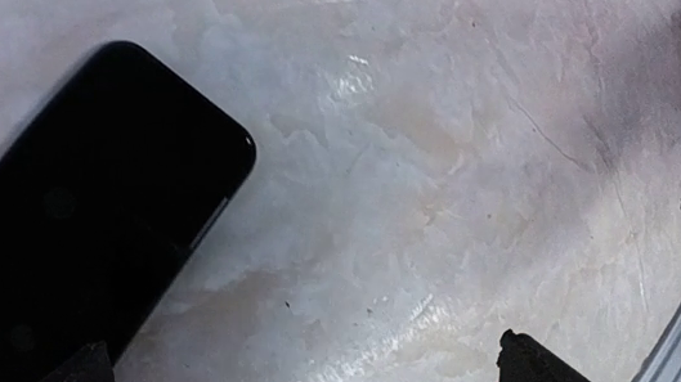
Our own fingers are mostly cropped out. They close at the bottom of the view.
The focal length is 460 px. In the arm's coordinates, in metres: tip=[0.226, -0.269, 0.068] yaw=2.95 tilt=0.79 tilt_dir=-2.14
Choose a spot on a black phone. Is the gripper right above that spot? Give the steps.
Black phone: pixel (86, 220)
Going straight down, the gripper lands at: (244, 333)
Error right in the image ≈ -0.054 m
Error up in the image ≈ 0.037 m
Image right, in the arm's axes = (cos(yaw), sin(yaw)) = (cos(2.95), sin(2.95)) = (-0.982, 0.190)
Image up, in the arm's axes = (-sin(yaw), cos(yaw)) = (-0.190, -0.982)
Move = error right · image right + error up · image up = -0.054 · (-0.982, 0.190) + 0.037 · (-0.190, -0.982) = (0.046, -0.047) m
Target = tip + move = (0.226, -0.269) + (0.046, -0.047) = (0.272, -0.316) m
Length of the move = √(0.046² + (-0.047)²) = 0.066 m
Lined up (within 0.02 m)? 0.066 ≥ 0.02, so no
